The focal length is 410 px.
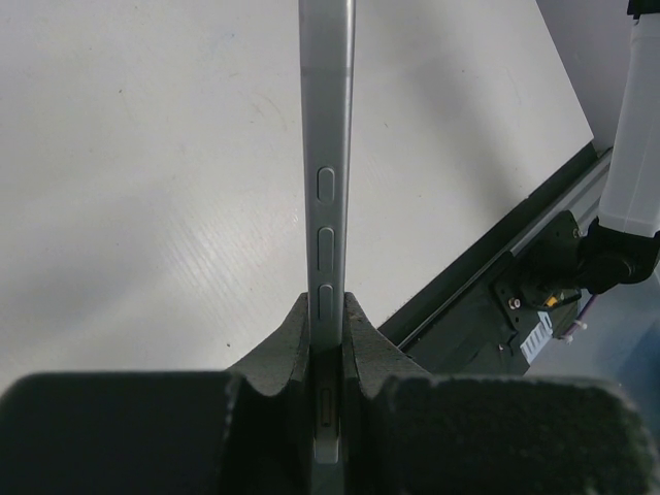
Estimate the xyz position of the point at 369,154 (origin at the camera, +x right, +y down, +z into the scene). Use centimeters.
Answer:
(3.8, -10.1, 41.1)

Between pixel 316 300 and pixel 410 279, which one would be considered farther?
pixel 410 279

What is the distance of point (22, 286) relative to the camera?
261mm

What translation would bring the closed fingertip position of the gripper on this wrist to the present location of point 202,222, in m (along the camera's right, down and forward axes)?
(-0.102, -0.042, 0.173)

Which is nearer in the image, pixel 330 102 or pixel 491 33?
pixel 330 102

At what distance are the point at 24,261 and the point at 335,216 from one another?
0.270 metres

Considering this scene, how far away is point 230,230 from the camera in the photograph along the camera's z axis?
0.333m

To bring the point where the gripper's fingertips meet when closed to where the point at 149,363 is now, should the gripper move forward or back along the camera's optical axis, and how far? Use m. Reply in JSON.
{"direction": "forward", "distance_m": 0.143}

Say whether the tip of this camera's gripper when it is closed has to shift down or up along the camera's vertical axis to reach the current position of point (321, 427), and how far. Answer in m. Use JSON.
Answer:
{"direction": "down", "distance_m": 0.032}

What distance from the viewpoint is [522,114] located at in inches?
21.29

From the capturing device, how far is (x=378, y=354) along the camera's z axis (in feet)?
0.289

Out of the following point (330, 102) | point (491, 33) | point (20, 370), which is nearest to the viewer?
point (330, 102)

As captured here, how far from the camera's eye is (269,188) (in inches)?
13.93

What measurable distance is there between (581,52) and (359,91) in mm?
410

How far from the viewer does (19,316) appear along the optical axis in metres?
0.259

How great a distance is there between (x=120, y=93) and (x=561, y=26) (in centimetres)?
61.7

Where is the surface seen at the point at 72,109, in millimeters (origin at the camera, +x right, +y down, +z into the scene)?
(-186, -103, 287)

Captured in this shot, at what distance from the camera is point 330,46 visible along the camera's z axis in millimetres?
70

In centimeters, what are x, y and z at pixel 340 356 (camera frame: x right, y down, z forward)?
(0.2, 2.6, 10.3)

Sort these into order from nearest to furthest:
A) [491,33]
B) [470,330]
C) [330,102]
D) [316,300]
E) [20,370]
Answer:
1. [330,102]
2. [316,300]
3. [20,370]
4. [470,330]
5. [491,33]

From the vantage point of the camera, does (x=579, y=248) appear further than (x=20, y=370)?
Yes

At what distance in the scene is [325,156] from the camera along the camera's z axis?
0.080 meters

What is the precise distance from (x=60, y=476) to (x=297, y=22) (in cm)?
42.9

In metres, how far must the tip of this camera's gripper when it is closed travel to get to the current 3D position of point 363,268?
0.245

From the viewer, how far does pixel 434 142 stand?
1.498 ft

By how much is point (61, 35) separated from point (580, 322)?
2.079 feet

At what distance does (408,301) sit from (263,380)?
0.358m
